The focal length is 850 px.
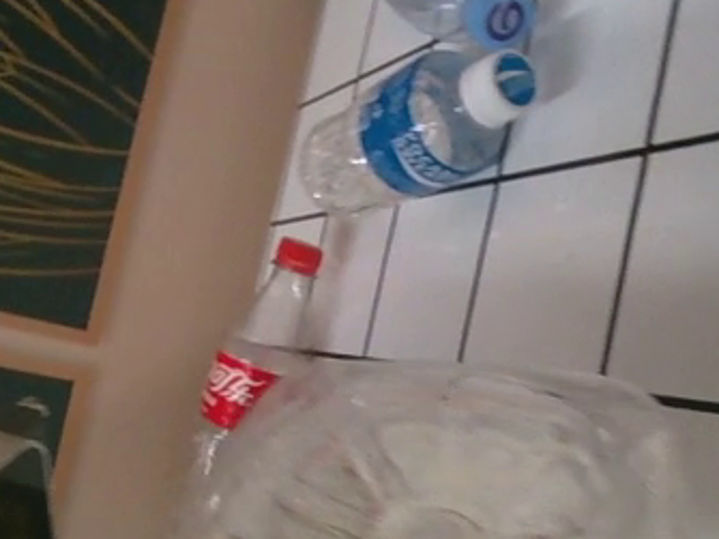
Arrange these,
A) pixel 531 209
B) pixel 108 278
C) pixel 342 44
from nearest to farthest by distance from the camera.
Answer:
pixel 531 209 < pixel 342 44 < pixel 108 278

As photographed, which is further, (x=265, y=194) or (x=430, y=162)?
(x=265, y=194)

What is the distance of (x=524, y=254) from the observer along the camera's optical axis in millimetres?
399

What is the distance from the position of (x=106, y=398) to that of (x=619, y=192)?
503 mm

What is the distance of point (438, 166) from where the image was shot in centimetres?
41.7

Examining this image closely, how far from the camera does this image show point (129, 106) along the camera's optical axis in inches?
29.14

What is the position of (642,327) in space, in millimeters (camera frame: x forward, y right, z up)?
(321, 109, -22)

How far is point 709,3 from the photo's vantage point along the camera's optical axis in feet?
1.112

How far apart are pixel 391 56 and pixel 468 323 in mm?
237

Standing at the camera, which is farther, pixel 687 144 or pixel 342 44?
pixel 342 44

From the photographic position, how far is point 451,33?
482 millimetres

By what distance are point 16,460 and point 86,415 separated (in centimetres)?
59.7

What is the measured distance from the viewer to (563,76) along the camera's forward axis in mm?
411

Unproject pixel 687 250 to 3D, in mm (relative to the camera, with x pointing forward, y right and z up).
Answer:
(313, 122, 7)

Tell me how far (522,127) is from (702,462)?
20.4 centimetres

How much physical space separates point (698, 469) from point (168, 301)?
54.2 cm

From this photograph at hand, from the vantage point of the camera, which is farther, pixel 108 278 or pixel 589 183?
pixel 108 278

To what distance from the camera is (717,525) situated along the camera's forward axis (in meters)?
0.268

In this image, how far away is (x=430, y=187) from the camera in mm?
437

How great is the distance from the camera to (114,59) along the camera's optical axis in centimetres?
73.7

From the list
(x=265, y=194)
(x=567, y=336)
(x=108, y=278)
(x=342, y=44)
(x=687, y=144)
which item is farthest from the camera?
(x=265, y=194)

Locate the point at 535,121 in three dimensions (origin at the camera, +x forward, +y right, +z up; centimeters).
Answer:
(42.0, 8.6, 7.1)

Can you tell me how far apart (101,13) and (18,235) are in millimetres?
198
